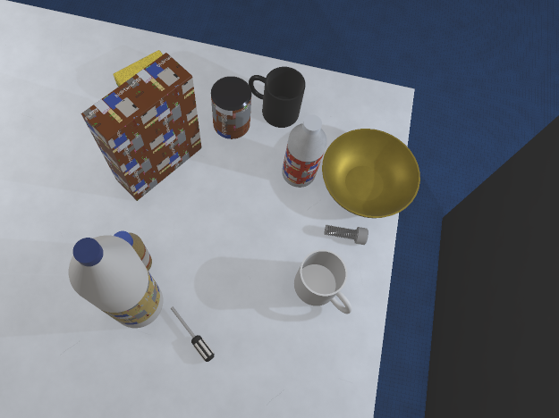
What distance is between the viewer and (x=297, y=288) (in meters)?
0.835

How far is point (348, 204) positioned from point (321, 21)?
1.208 meters

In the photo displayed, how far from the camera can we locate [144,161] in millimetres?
811

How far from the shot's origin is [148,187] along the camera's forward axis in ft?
2.920

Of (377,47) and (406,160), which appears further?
(377,47)

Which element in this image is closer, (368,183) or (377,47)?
(368,183)

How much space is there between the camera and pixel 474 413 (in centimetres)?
111.2

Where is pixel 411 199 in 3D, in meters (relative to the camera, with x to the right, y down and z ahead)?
(0.239, -0.017, 0.886)

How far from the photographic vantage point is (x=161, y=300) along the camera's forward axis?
814 millimetres

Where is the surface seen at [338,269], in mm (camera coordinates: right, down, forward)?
(100, 103, 831)

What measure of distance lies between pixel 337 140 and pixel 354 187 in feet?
0.315

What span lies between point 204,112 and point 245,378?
519 mm

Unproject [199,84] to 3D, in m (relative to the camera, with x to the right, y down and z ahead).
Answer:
(-0.167, -0.259, 1.004)

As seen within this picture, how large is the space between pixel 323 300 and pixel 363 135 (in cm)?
33.5

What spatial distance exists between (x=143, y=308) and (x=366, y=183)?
0.478m

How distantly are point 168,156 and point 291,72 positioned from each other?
0.933 ft

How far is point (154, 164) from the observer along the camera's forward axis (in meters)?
0.847

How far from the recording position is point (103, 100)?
2.321 feet

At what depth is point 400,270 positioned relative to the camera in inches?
60.78

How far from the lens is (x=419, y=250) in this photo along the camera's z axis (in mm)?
1574
